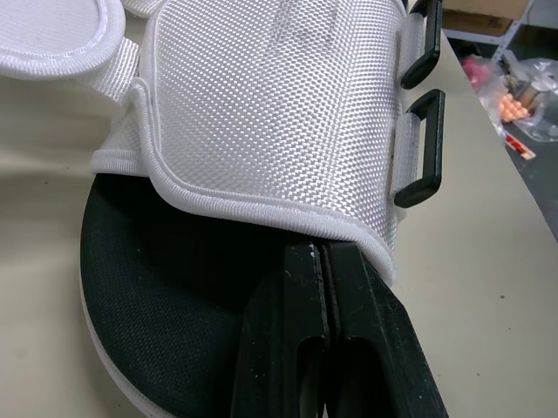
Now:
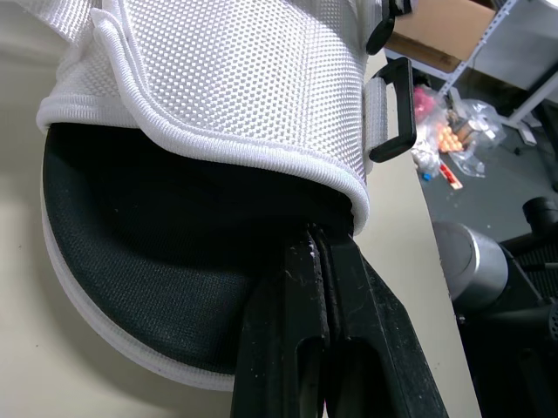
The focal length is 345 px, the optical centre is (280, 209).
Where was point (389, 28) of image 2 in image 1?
moved
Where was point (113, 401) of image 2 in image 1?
out of view
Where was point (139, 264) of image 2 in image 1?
moved
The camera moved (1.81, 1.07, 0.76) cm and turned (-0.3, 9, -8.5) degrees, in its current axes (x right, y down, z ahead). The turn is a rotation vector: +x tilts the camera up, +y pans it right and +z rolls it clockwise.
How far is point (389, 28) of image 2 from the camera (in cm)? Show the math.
In image 1: it moved, so can't triangulate
Depth ~ 11.4 cm
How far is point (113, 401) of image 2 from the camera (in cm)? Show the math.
In image 1: out of view, so can't triangulate
Depth ~ 8.6 cm
